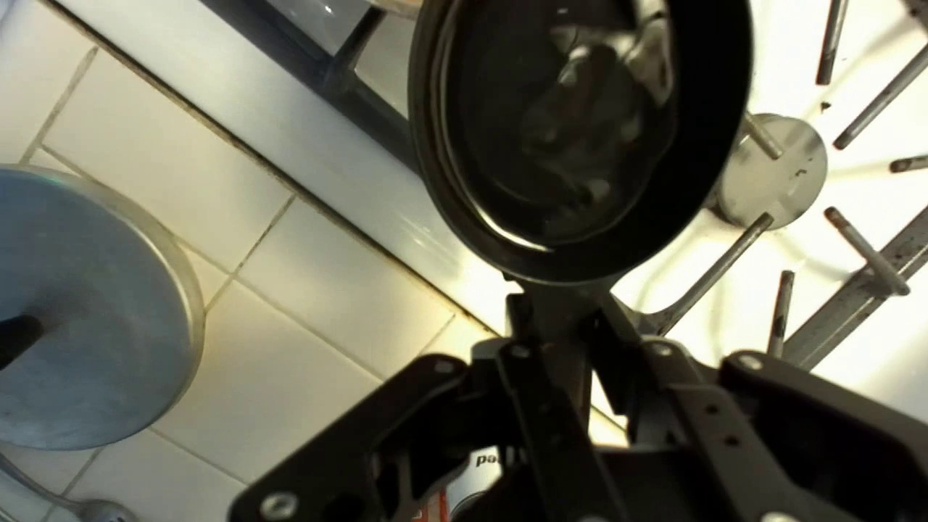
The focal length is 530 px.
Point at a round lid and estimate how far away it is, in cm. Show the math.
Location: (94, 312)
Endpoints: (102, 185), (102, 446)
Size in the image = 446 - 185 = 261 px
Physical size ≈ 14.4 cm
Distance from the camera = focal length · physical size / size in the image = 530 · 14.4 / 261 = 29.2 cm
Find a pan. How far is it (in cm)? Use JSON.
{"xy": [572, 130], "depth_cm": 16.3}
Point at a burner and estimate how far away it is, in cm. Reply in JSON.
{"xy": [773, 170], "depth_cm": 30.7}
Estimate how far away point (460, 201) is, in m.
0.160
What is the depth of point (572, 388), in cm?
15.9
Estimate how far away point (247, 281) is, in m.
0.295
